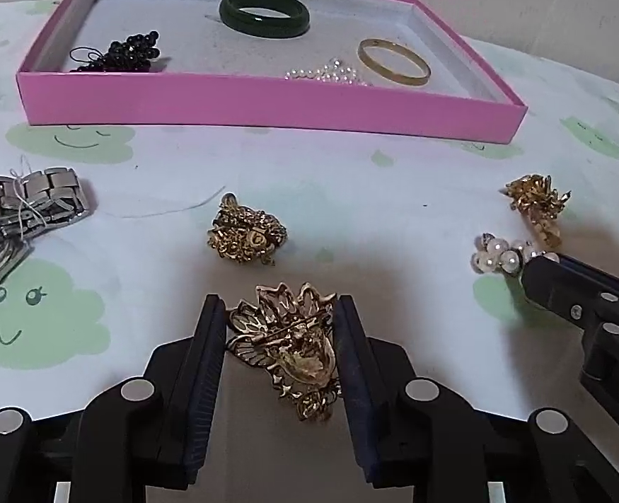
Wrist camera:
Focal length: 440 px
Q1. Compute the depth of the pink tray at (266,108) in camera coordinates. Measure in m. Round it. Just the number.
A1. 0.21

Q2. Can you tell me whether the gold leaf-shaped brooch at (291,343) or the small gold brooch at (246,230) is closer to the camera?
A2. gold leaf-shaped brooch

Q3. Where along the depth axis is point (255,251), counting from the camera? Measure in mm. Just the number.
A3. 160

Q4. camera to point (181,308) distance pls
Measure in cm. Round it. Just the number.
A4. 14

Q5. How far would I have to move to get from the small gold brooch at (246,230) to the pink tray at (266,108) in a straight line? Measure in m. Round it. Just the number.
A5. 0.08

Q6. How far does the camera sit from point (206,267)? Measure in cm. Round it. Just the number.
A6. 16

